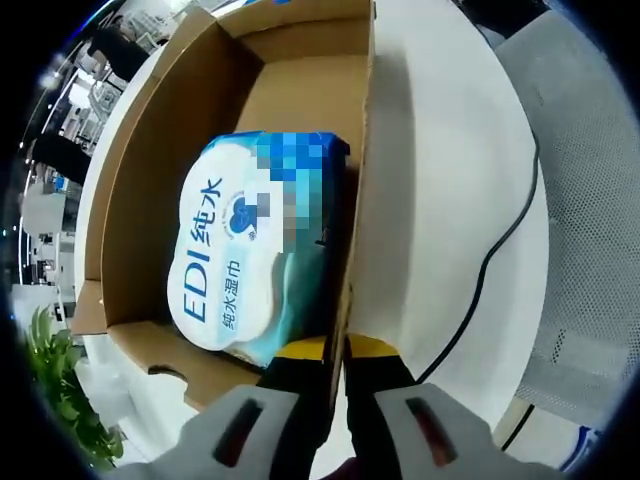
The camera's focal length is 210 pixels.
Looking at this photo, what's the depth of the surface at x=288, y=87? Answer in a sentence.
Seen from the camera, the surface at x=288, y=87 lies at a depth of 159 millimetres.
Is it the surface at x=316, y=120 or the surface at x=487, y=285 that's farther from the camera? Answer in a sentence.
Checking the surface at x=316, y=120 against the surface at x=487, y=285, the farther from the camera turns out to be the surface at x=316, y=120.
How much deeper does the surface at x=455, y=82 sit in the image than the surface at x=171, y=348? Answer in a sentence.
The depth of the surface at x=455, y=82 exceeds that of the surface at x=171, y=348 by 49 millimetres.
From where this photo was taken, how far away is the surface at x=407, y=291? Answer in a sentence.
The surface at x=407, y=291 has a depth from the camera of 130 millimetres.
